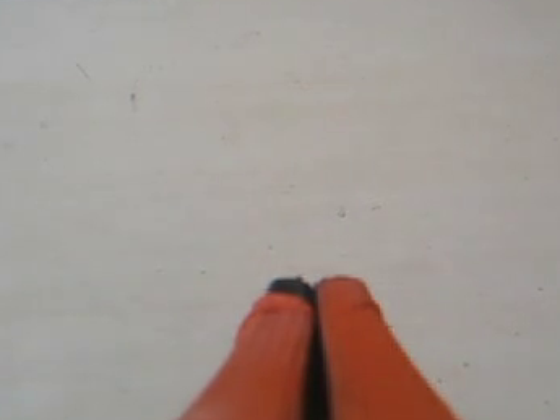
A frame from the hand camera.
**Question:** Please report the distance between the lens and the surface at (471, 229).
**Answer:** 0.411 m

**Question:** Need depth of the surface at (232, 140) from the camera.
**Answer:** 0.487 m

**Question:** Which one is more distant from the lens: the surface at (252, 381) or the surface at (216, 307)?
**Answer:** the surface at (216, 307)

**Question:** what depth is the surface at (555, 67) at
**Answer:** 0.540 m

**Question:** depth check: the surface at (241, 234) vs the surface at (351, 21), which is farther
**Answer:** the surface at (351, 21)

